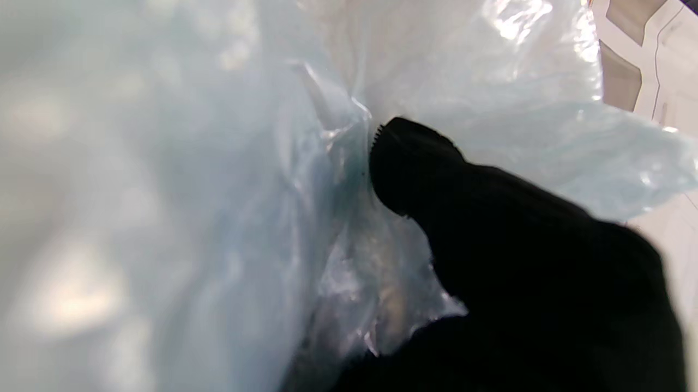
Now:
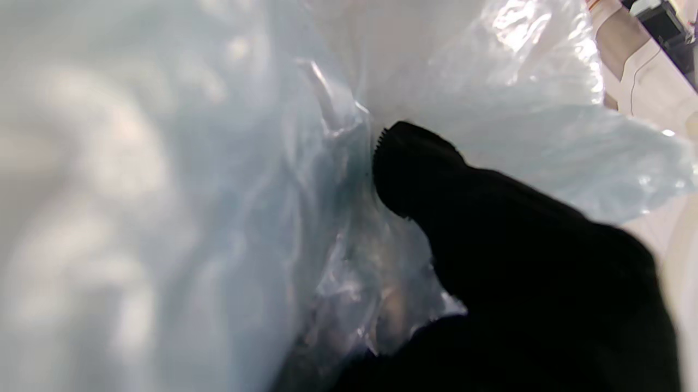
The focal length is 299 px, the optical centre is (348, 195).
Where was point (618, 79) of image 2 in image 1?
[639, 44]
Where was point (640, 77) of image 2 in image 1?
[664, 37]
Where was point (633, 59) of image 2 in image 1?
[654, 19]
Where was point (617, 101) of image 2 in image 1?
[639, 68]
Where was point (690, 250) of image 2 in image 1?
out of view
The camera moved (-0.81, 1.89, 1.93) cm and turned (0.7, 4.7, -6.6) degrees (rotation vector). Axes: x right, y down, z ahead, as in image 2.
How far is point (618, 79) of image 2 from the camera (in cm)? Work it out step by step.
In image 1: (639, 44)
Lens distortion: too large to triangulate
Estimated depth: about 72.4 cm
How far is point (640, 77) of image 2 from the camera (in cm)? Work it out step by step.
In image 1: (664, 37)
Lens distortion: too large to triangulate
Estimated depth: about 75.4 cm
